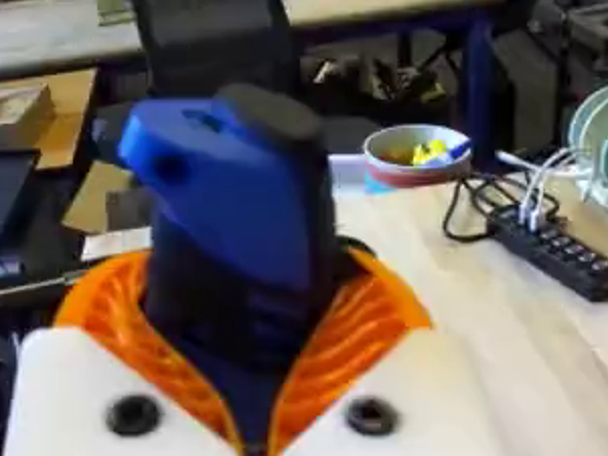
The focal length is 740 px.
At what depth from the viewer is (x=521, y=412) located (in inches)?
25.54

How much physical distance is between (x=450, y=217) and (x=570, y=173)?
0.17 m

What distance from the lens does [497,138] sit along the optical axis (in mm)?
2795

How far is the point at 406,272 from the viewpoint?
32.93 inches

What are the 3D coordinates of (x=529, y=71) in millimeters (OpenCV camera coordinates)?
(1063, -743, 3587)

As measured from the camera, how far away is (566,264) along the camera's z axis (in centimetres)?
79.5

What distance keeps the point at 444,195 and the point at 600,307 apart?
0.27 meters

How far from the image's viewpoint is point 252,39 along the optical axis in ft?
6.65

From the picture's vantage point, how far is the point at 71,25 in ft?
7.87

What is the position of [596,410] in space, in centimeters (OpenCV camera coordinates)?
(24.4, 15.3, 64.9)

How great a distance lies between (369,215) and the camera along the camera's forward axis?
0.95m

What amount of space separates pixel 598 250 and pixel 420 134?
0.42 metres

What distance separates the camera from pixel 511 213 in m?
0.89

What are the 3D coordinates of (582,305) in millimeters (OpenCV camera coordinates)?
(278, 77, 774)

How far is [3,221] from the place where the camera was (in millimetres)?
930
